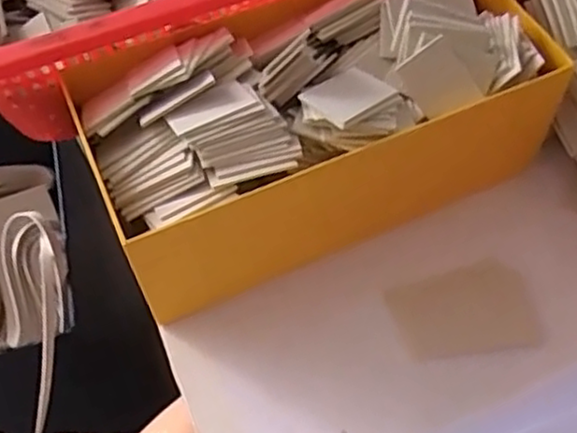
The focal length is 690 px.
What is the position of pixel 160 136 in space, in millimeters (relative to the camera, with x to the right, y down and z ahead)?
(-80, -50, 427)

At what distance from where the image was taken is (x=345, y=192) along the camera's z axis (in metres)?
0.432

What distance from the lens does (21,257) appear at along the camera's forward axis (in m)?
0.772

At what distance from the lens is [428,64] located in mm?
439

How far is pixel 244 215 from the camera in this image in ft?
1.337

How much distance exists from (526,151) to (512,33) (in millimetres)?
94

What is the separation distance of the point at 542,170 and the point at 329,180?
0.203 metres

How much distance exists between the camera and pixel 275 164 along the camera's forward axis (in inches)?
16.29

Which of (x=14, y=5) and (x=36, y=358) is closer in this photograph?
(x=14, y=5)

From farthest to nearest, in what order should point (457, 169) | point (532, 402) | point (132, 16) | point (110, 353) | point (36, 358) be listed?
point (110, 353) > point (36, 358) > point (457, 169) > point (132, 16) > point (532, 402)

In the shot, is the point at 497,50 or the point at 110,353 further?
the point at 110,353

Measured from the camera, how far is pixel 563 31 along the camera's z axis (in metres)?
0.480

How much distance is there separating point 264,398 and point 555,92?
0.286 m

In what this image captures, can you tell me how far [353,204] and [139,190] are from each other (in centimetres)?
13.6

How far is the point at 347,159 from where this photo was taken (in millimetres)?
409

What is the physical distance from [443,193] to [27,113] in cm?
30.7

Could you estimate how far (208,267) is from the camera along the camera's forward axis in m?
0.440

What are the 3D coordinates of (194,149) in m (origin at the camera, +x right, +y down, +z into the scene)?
(-0.056, -0.041, 0.414)

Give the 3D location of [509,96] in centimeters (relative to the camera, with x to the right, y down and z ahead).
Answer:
(14.3, -7.7, 44.1)

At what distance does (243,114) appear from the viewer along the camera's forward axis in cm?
41.9

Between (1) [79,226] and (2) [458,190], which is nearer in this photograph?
(2) [458,190]

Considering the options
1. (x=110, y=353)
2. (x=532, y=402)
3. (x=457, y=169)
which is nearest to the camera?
(x=532, y=402)

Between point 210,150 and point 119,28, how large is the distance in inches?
3.95
